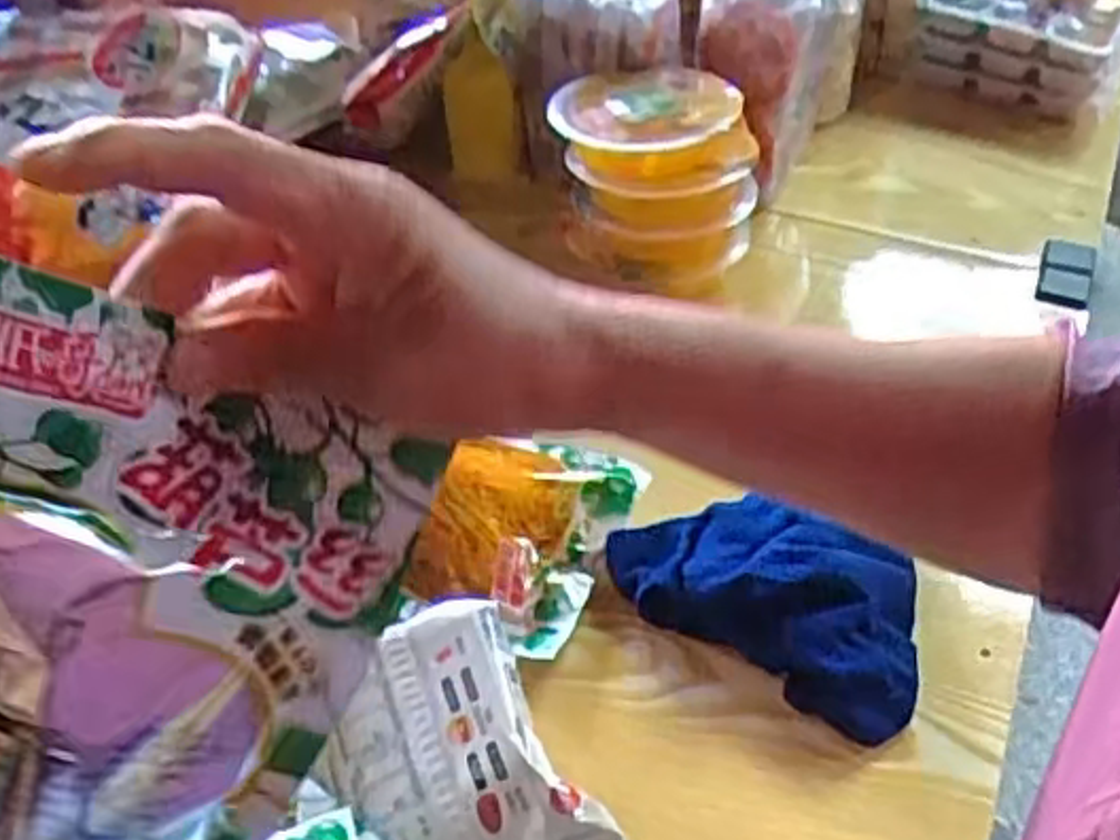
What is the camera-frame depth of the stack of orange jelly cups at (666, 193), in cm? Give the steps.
Edges: (667, 66), (667, 291)
Real size parallel to the image plane ≈ 17.0 cm
Size in the image = 291 - 66 = 225 px
Focal length ≈ 1190 px
Distance from the camera = focal length * real size / size in the image = 1190 * 17.0 / 225 = 89.9 cm
